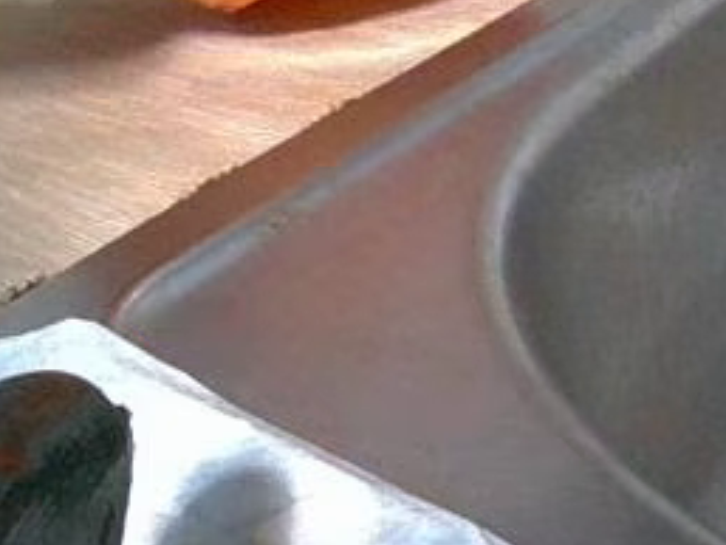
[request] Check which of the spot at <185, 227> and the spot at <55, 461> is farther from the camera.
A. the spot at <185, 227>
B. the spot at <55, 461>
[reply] A
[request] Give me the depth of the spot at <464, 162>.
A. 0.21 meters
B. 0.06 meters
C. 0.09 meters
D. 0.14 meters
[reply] A
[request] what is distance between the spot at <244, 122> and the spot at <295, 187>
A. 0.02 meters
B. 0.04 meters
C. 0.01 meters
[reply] B
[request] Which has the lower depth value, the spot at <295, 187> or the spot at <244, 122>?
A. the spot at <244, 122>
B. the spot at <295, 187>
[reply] B
